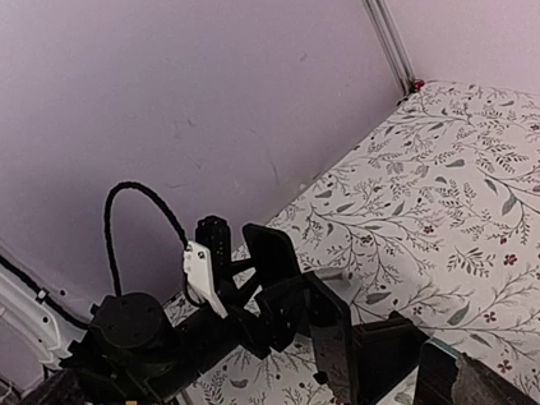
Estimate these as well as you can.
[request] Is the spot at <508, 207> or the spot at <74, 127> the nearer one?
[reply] the spot at <508, 207>
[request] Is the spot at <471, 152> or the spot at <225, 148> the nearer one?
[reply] the spot at <471, 152>
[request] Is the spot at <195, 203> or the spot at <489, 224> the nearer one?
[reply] the spot at <489, 224>
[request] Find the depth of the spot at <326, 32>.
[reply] 780 mm
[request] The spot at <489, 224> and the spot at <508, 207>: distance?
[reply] 37 mm
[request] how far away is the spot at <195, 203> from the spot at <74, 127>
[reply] 251 mm
